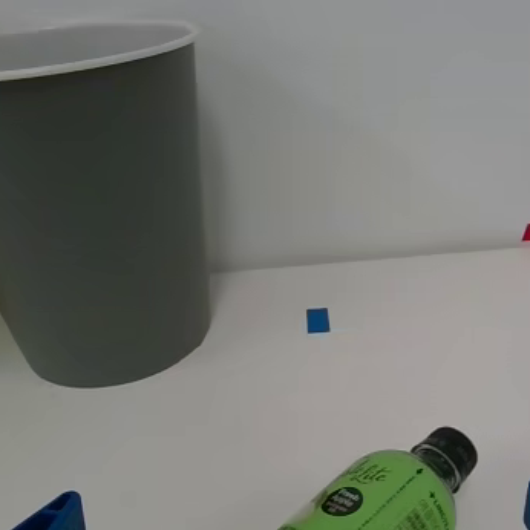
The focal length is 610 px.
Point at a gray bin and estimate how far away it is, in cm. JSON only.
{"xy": [86, 222], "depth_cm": 37.8}
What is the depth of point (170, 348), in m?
0.469
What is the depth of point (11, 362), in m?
0.495
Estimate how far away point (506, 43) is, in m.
0.509
